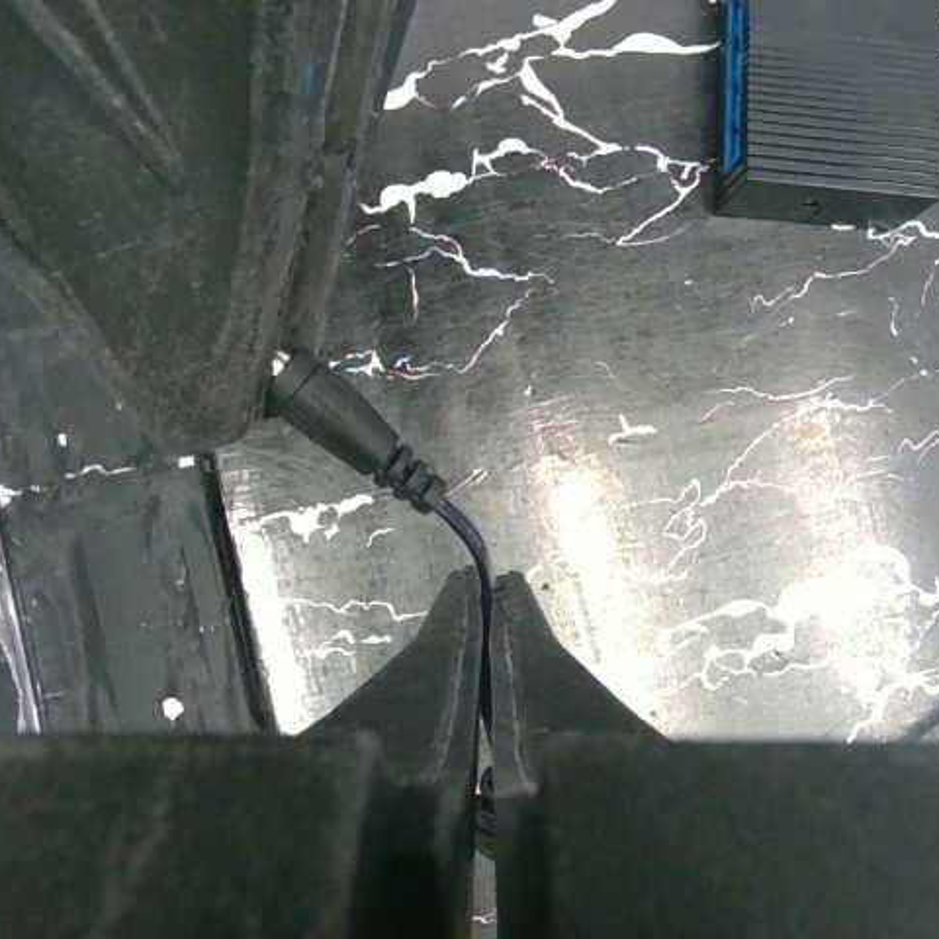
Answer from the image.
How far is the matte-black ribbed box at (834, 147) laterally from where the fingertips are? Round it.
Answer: 4 inches right.
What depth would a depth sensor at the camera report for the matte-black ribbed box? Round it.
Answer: 10 inches.
